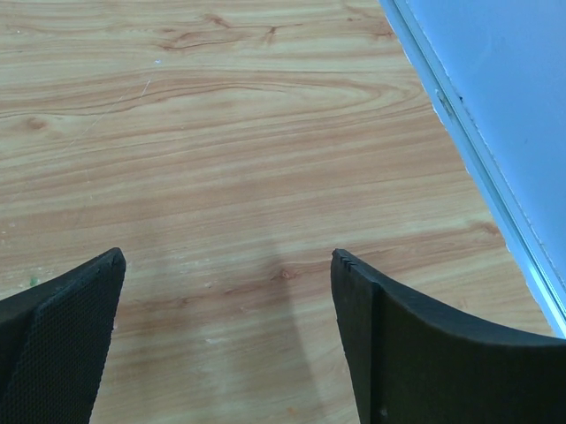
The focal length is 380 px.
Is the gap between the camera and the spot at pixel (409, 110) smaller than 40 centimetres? yep
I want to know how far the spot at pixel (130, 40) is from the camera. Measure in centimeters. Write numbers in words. twenty-three centimetres
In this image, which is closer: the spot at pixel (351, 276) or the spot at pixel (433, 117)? the spot at pixel (351, 276)
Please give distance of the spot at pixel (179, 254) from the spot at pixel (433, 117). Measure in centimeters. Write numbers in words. twenty centimetres
